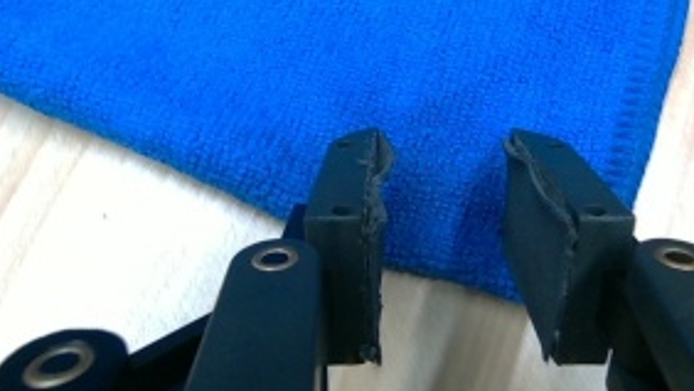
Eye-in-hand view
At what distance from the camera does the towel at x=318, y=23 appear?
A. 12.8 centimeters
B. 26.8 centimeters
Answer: A
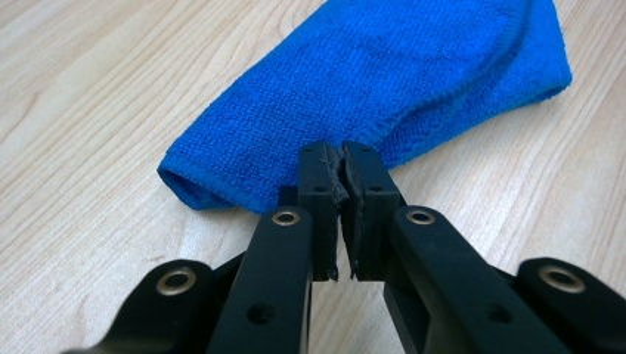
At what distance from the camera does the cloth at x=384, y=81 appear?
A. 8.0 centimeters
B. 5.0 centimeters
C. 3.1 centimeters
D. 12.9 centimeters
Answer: D
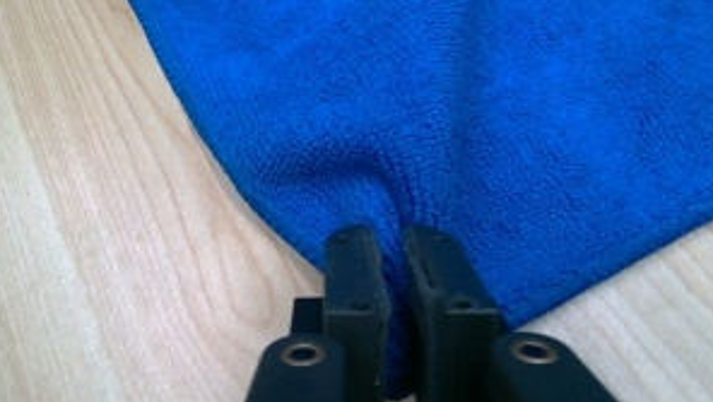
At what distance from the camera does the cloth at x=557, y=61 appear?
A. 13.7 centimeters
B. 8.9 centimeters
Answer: A
